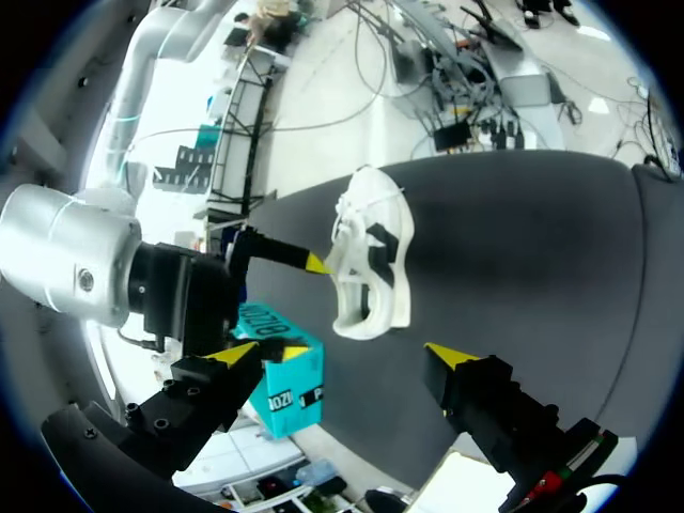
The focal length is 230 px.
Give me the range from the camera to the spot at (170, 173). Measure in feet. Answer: 6.2 ft
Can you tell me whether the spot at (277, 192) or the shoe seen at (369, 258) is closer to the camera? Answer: the shoe seen at (369, 258)
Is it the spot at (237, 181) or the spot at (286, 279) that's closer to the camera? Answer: the spot at (286, 279)
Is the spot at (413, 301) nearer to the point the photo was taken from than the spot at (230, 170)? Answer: yes
